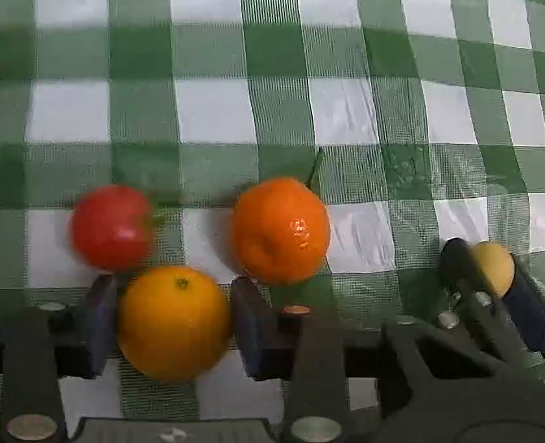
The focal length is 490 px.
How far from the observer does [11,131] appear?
170 millimetres

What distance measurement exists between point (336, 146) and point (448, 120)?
0.216ft

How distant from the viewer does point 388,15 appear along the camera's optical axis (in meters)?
0.225

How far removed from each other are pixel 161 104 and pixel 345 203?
0.293ft

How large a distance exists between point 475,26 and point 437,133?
73 millimetres

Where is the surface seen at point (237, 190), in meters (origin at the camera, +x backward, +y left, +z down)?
(-0.195, 0.014, -0.013)

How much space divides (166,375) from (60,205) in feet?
0.266

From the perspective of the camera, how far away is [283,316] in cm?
10.8

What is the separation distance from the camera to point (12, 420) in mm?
58

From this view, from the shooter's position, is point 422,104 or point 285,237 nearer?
point 285,237

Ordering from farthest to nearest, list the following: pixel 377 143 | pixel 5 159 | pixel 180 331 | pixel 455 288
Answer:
pixel 377 143
pixel 455 288
pixel 5 159
pixel 180 331

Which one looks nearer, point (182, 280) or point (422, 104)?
point (182, 280)

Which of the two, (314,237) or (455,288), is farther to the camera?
(455,288)

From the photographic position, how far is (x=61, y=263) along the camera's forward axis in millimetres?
166

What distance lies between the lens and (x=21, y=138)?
0.171 meters

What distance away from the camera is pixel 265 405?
6.88 inches

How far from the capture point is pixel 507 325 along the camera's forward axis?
0.161m

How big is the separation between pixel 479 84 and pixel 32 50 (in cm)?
22.5

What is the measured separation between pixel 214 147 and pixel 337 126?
2.28 inches

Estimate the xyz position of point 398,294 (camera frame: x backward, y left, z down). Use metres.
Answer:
(-0.203, -0.055, 0.032)

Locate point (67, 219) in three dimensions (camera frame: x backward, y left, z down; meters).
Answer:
(-0.170, 0.077, 0.000)

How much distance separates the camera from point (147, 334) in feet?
0.416

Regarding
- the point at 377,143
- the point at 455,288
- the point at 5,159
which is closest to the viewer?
the point at 5,159
